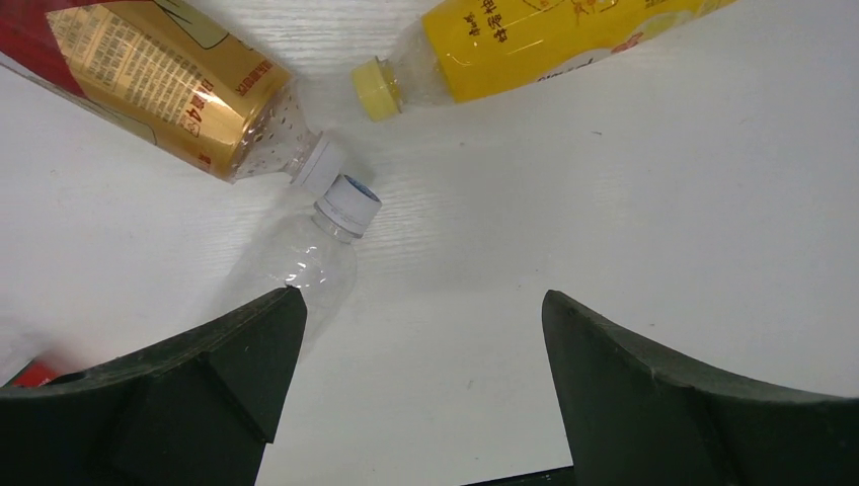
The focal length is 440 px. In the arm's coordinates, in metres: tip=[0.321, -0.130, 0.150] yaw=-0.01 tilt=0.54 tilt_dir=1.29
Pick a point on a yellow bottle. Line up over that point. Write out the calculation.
Yellow bottle: at (528, 42)
Where the gripper would land: (395, 194)
Gap right in the image: about 0.062 m
Gap up in the image: about 0.086 m
Image right, in the arm's axes = (cos(yaw), sin(yaw)) = (cos(-0.01), sin(-0.01)) = (1.000, -0.010)
Image up, in the arm's axes = (-sin(yaw), cos(yaw)) = (0.010, 1.000)
Move = gap right * image right + gap up * image up = 0.062 * (1.000, -0.010) + 0.086 * (0.010, 1.000) = (0.063, 0.085) m
Goal = tip + move = (0.321, -0.130) + (0.063, 0.085) = (0.384, -0.045) m
Distance to move = sqrt(0.063^2 + 0.085^2) = 0.106 m
Lined up before moving (within 0.02 m)? 0.106 >= 0.02, so no
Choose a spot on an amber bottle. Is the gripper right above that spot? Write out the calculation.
Amber bottle: at (173, 85)
Where the gripper would land: (395, 194)
Gap right in the image: about -0.095 m
Gap up in the image: about 0.067 m
Image right, in the arm's axes = (cos(yaw), sin(yaw)) = (cos(-0.01), sin(-0.01)) = (1.000, -0.010)
Image up, in the arm's axes = (-sin(yaw), cos(yaw)) = (0.010, 1.000)
Move = gap right * image right + gap up * image up = -0.095 * (1.000, -0.010) + 0.067 * (0.010, 1.000) = (-0.094, 0.068) m
Goal = tip + move = (0.321, -0.130) + (-0.094, 0.068) = (0.227, -0.062) m
Distance to move = sqrt((-0.094)^2 + 0.068^2) = 0.116 m
Lined up (within 0.02 m)? 0.116 >= 0.02, so no
